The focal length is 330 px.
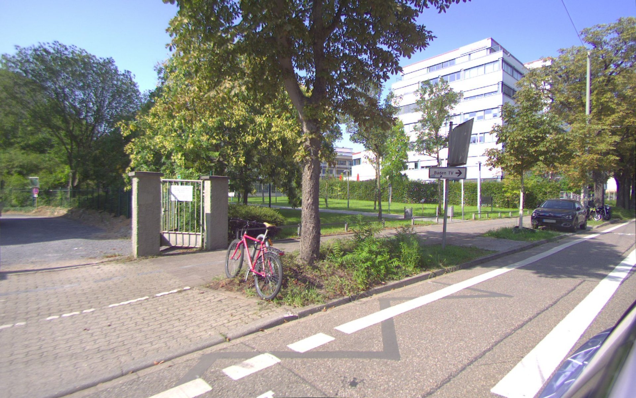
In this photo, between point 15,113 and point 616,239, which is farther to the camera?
point 15,113

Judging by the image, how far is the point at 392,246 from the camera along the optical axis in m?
7.38

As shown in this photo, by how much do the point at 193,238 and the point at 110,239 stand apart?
3978 mm

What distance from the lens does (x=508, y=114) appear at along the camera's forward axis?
13.6 m

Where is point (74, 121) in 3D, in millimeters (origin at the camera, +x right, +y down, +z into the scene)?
(-23371, -6879, 32049)

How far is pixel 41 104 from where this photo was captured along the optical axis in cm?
2543

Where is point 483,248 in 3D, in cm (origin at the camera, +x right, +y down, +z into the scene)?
(492, 150, 954)

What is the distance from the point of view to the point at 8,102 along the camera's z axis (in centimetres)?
2512

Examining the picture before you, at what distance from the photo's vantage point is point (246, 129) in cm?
1146

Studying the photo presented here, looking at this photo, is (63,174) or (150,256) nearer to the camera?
(150,256)

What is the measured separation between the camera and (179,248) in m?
9.03

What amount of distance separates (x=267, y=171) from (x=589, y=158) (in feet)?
63.6

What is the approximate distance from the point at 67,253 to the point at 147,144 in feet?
15.1

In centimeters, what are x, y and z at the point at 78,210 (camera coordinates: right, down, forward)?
(-1949, 123, 2727)

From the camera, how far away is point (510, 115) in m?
13.7

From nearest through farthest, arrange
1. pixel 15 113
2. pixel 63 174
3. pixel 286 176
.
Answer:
pixel 286 176 → pixel 15 113 → pixel 63 174

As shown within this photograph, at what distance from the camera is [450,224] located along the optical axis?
16012 mm

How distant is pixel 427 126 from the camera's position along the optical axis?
75.3 feet

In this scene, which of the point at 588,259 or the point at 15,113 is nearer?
the point at 588,259

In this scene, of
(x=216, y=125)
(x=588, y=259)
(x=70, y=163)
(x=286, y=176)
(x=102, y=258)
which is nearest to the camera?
(x=102, y=258)

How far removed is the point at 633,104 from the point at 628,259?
23179 millimetres

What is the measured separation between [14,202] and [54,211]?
6.65 metres

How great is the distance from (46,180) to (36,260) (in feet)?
108
